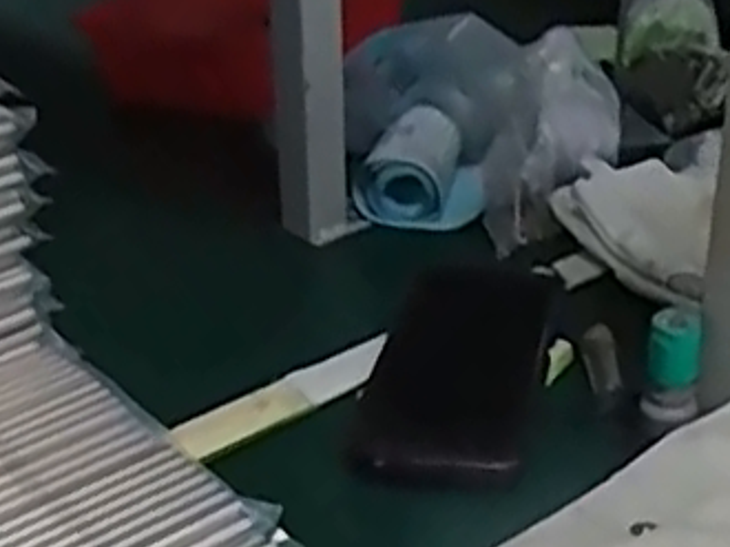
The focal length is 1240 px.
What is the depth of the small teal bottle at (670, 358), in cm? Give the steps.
Edge pixels: (675, 306), (667, 424)
Real size parallel to the image plane ≈ 5.2 cm
Apparent size = √((675 − 667)² + (424 − 306)²) = 118 px
Depth = focal length × real size ÷ apparent size = 1240 × 5.2 ÷ 118 = 54.6 cm
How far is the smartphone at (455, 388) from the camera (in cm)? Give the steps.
Edge pixels: (481, 265), (426, 484)
Real size parallel to the image plane ≈ 10.8 cm
Apparent size = √((481 − 426)² + (484 − 265)²) = 226 px
Depth = focal length × real size ÷ apparent size = 1240 × 10.8 ÷ 226 = 59.3 cm
